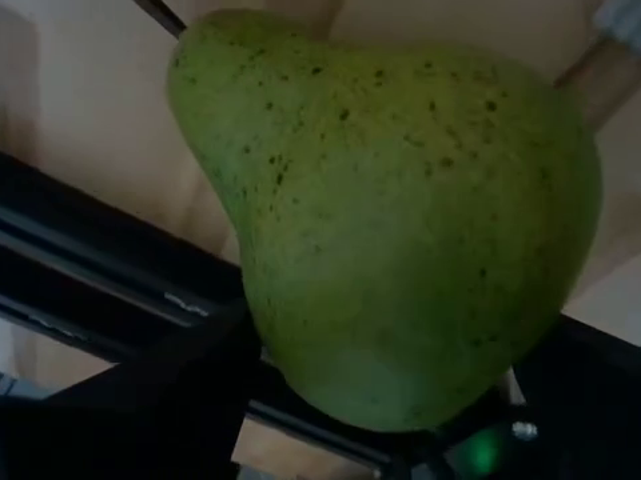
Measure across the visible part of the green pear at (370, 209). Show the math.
Real size ≈ 6.7 cm
Edge pixels: (335, 417), (399, 48)
Apparent size = sqrt((399 - 335)^2 + (417 - 48)^2) = 375 px
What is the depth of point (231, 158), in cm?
8.5
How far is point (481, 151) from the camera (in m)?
0.06
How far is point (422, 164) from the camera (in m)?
0.06
